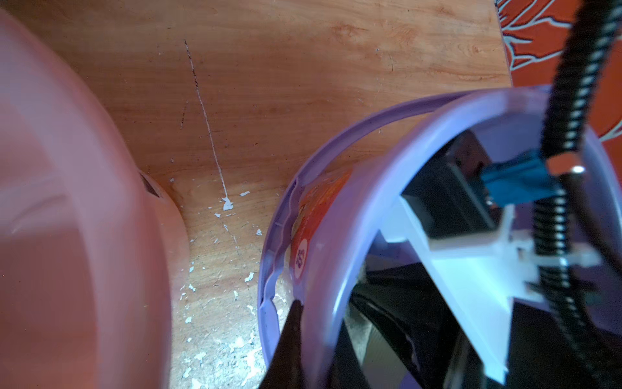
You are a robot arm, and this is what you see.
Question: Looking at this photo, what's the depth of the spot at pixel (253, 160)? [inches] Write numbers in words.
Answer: Ten inches

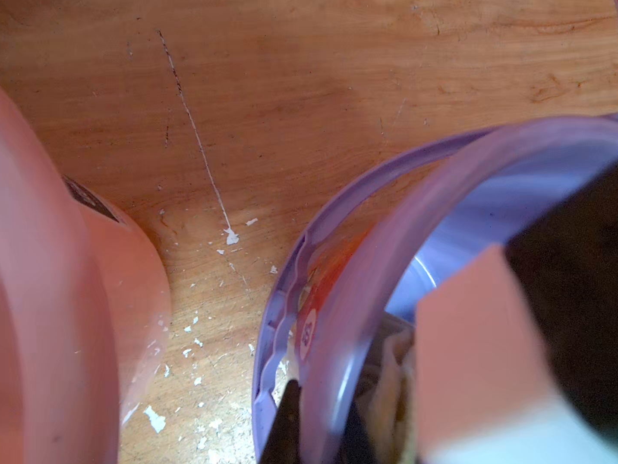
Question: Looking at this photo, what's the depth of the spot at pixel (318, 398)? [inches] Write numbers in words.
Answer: Three inches

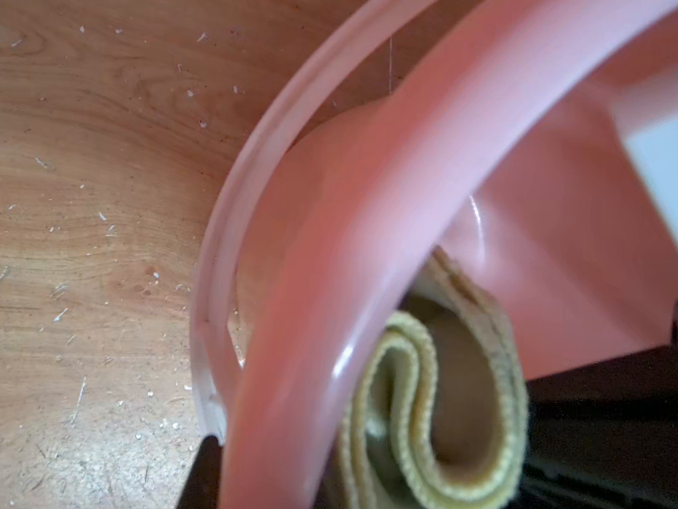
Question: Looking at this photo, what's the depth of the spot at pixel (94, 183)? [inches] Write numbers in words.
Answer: Eight inches

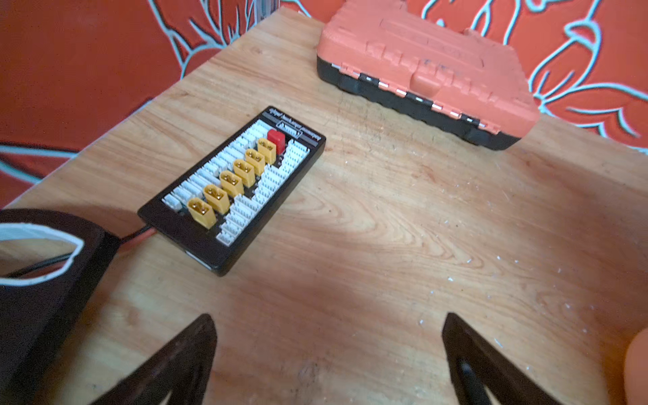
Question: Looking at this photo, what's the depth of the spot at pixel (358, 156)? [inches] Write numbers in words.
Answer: Ten inches

